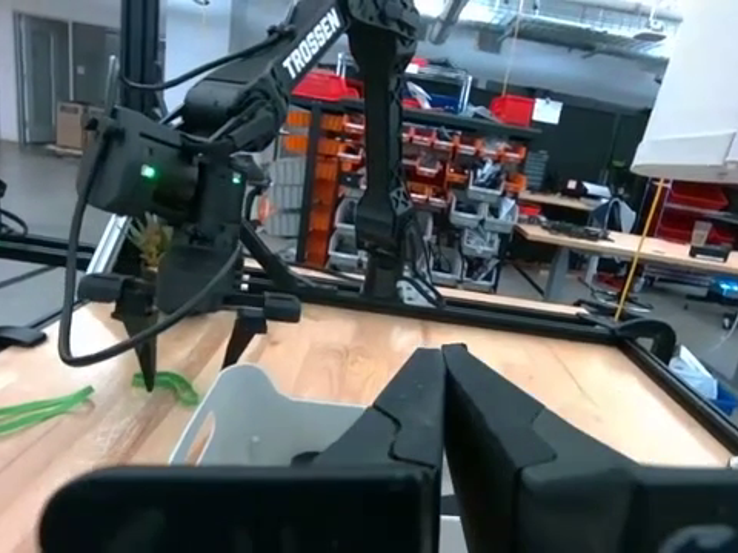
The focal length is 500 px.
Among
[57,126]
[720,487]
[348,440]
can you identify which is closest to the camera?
[720,487]

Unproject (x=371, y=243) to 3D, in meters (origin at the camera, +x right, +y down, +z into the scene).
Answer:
(0.004, -0.047, 0.710)

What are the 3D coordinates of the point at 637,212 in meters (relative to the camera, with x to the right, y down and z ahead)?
(1.922, -0.456, 3.461)

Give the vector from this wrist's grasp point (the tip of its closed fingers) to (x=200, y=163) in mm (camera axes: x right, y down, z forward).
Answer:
(-148, -108, 291)

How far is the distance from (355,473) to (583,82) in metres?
4.916

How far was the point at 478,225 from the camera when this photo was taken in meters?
2.189

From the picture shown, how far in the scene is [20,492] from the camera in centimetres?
32.5

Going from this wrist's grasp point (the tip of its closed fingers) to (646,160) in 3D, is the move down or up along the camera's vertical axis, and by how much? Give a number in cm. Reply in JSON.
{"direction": "up", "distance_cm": 8.7}

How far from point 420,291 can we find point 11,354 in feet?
1.636

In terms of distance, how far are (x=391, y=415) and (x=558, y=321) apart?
2.454 feet

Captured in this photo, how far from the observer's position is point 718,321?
11.626 feet

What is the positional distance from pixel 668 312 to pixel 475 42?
2785mm

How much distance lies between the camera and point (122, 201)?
0.370 metres

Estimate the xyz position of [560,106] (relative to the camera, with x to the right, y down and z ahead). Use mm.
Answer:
(1396, -1236, 3553)

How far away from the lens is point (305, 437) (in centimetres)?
37.0

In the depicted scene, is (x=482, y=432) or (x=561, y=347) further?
(x=561, y=347)

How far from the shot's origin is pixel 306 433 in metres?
0.370

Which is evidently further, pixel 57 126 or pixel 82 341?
pixel 57 126

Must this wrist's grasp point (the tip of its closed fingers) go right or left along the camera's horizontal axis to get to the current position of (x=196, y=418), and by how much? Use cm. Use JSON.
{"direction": "left", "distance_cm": 11.7}

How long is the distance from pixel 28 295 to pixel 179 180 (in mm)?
2832

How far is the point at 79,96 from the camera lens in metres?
5.008

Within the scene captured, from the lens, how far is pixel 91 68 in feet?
16.279

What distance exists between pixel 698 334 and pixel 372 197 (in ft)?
11.408

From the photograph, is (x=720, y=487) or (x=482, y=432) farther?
(x=482, y=432)

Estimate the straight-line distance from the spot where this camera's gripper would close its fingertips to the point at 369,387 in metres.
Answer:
0.418

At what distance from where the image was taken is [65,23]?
4.828m

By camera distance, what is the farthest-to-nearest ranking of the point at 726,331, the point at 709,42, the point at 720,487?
the point at 726,331, the point at 709,42, the point at 720,487
